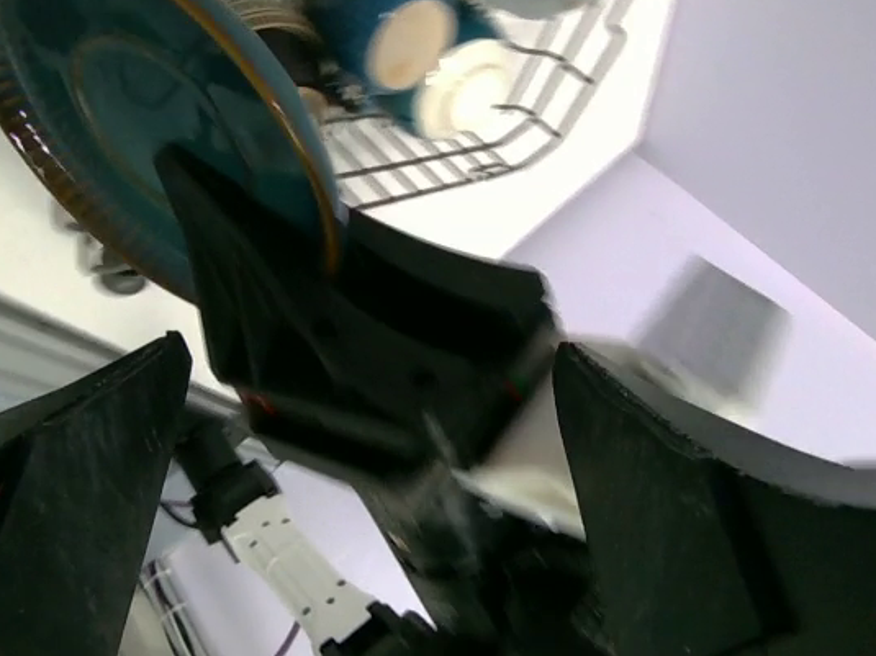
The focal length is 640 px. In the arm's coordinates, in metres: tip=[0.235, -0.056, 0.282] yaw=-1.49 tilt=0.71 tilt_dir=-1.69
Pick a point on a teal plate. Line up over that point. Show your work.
Teal plate: at (105, 58)
Spot straight below the gripper: (152, 100)
Offset right in the picture ≈ -0.004 m
Offset up in the picture ≈ 0.006 m
Picture right, in the arm's axes = (cos(yaw), sin(yaw)) = (cos(-1.49), sin(-1.49)) = (0.081, -0.997)
Picture up, in the arm's axes = (-sin(yaw), cos(yaw)) = (0.997, 0.081)
Move = offset right * picture right + offset up * picture up = -0.004 * (0.081, -0.997) + 0.006 * (0.997, 0.081) = (0.006, 0.004) m
New position = tip + move = (0.235, -0.056) + (0.006, 0.004) = (0.241, -0.052) m
Distance to move = sqrt(0.006^2 + 0.004^2) = 0.007 m
Lined up already (within 0.02 m)? 0.007 < 0.02, so yes
